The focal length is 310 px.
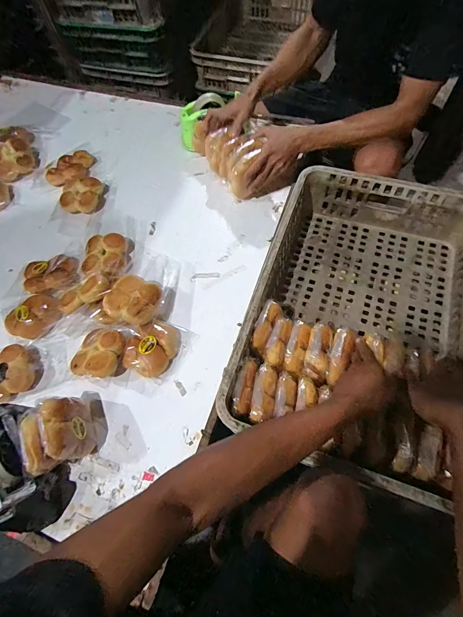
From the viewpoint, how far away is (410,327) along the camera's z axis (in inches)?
26.80

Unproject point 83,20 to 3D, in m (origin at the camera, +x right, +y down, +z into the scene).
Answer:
(-0.454, -0.885, 0.967)

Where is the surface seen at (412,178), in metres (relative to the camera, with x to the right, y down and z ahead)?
(0.653, -0.468, 1.134)

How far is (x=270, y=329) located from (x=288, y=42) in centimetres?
73.4

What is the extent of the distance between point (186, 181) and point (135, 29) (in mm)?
549

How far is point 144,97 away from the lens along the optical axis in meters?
1.15

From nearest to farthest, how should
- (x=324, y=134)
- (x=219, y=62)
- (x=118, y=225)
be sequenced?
(x=324, y=134), (x=118, y=225), (x=219, y=62)

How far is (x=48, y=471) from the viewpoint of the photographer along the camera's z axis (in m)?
0.53

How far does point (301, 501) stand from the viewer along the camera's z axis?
414 millimetres

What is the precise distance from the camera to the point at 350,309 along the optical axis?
711 millimetres

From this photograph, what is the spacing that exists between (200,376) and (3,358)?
1.372 feet

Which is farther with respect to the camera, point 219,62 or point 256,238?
point 219,62

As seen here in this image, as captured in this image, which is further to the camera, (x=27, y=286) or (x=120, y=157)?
(x=120, y=157)

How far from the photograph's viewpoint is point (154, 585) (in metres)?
0.49

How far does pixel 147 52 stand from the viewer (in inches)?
41.17

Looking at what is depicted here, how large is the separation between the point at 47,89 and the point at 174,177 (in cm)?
51.3

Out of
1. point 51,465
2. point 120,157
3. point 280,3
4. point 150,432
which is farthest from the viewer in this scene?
point 280,3

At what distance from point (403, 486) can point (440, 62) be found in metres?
1.05

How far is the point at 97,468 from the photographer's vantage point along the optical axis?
58.7 cm

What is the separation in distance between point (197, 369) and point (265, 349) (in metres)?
0.16

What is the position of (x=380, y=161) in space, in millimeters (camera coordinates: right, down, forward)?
(335, -331, 706)

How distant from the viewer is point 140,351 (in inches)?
24.77

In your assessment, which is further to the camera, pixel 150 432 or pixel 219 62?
pixel 219 62
